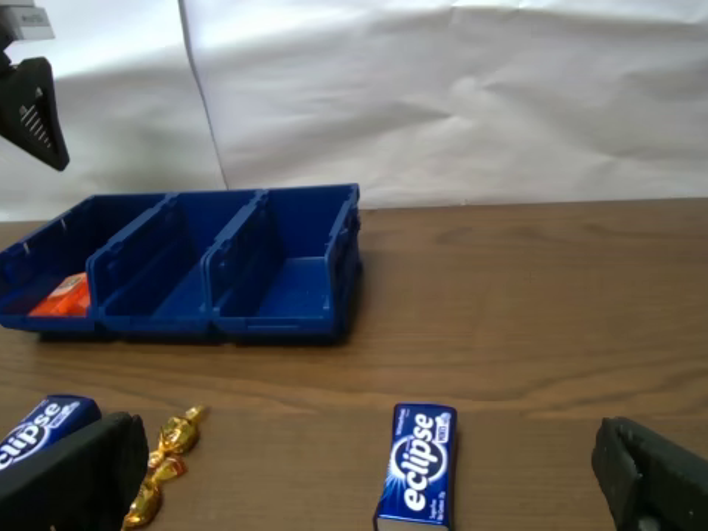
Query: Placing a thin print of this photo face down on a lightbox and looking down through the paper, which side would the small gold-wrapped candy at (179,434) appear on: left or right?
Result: right
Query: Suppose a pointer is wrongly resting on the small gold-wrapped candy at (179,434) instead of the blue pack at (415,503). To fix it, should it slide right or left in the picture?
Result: right
